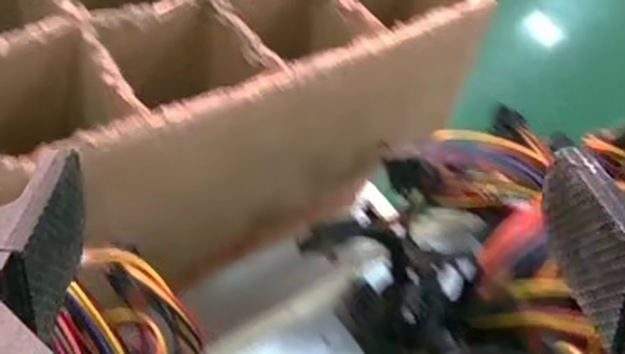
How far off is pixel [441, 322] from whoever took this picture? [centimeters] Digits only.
35.1
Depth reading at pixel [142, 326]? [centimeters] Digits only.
27.2
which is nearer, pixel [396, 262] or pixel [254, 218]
pixel [396, 262]
